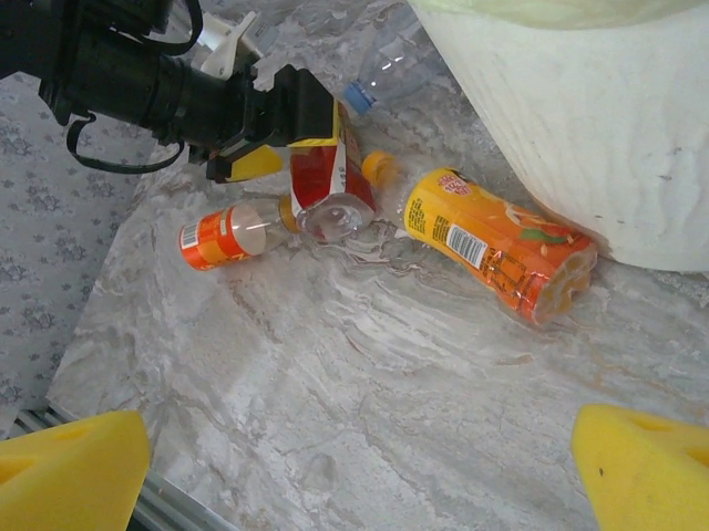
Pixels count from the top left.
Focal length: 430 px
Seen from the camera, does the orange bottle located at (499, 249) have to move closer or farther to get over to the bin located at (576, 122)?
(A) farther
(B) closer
B
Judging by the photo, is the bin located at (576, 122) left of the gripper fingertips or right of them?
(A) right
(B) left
A
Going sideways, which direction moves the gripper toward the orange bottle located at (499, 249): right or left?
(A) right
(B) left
A
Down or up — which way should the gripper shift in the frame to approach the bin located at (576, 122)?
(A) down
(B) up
B
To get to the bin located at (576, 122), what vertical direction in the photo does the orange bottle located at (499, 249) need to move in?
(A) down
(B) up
B
